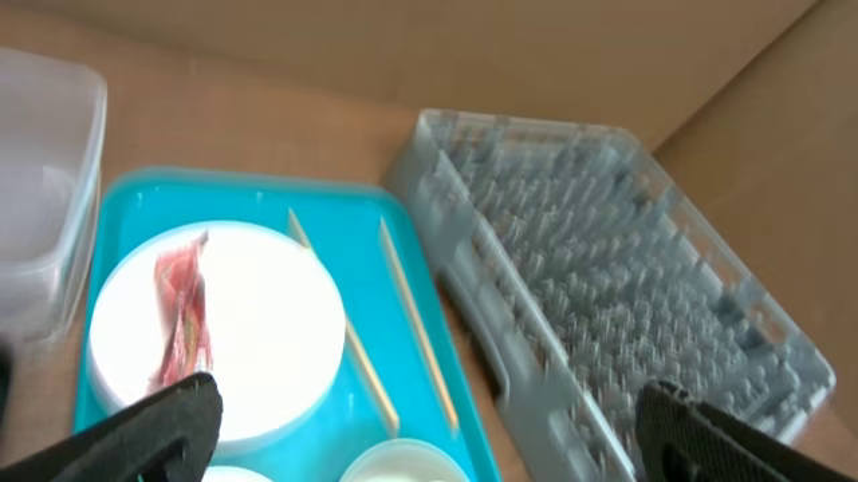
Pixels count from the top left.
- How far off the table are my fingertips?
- The drop is 11.2 inches.
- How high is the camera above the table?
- It's 14.5 inches up.
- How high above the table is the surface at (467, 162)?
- Its height is 1.5 inches.
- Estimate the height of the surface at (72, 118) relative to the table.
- Its height is 2.3 inches.
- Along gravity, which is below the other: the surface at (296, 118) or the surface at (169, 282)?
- It's the surface at (296, 118).
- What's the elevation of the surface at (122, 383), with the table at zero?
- Its height is 0.6 inches.
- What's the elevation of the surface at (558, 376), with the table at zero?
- It's 3.3 inches up.
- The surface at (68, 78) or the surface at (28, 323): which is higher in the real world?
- The surface at (68, 78) is higher.
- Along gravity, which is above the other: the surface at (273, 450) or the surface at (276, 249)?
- The surface at (276, 249) is higher.
